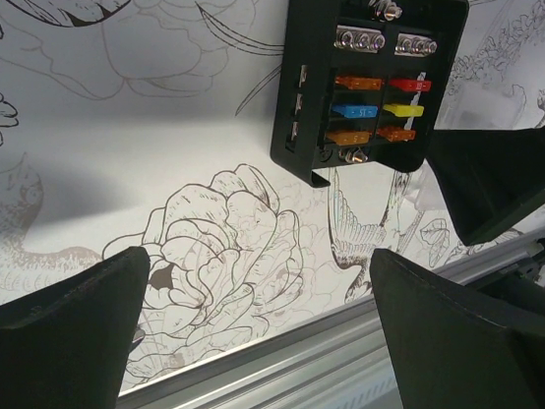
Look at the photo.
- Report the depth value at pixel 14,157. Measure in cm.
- 14 cm.
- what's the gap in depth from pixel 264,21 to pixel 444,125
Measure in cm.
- 11 cm.
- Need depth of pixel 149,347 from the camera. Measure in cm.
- 21 cm.
